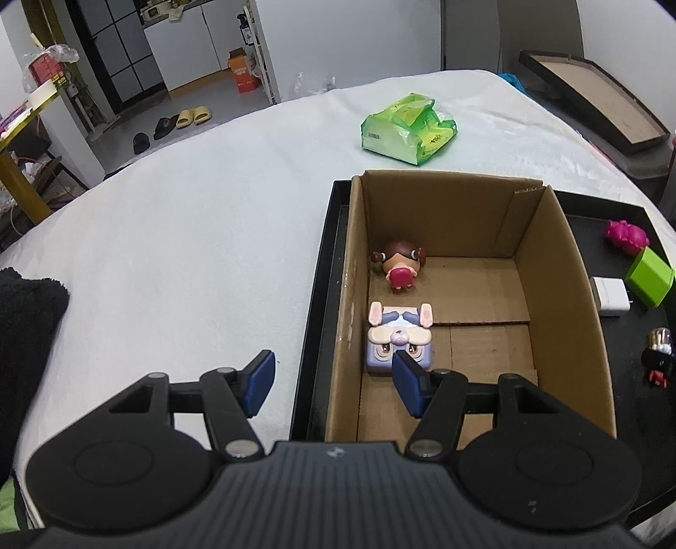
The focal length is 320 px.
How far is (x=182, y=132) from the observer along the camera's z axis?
4.909 feet

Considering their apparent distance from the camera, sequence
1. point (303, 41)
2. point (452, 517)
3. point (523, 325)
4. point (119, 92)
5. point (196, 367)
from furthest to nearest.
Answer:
point (119, 92), point (303, 41), point (196, 367), point (523, 325), point (452, 517)

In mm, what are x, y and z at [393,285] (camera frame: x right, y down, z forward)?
(46, 4, 241)

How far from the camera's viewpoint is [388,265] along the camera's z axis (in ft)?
0.809

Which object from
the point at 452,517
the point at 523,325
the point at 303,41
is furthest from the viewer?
the point at 303,41

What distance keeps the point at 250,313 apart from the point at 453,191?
0.659 ft

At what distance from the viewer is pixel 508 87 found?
0.471m

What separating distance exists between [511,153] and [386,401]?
37.7 cm

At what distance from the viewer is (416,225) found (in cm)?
24.3

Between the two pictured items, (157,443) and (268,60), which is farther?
(268,60)

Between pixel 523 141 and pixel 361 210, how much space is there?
35.5cm

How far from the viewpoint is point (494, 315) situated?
228 millimetres

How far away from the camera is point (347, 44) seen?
44.81 inches

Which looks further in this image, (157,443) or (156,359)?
(156,359)

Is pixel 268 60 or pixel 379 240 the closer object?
pixel 379 240

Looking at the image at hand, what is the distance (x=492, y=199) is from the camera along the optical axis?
20.9 centimetres

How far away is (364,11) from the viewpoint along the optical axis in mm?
1017

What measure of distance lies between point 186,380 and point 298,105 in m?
0.495

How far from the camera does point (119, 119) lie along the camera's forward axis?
204.7 centimetres

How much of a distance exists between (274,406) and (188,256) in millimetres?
204

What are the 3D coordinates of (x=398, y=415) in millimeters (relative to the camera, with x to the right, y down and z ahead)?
(45, 94, 201)

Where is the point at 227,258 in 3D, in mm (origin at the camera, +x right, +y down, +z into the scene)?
(-113, -24, 322)

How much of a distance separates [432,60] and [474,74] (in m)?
1.074
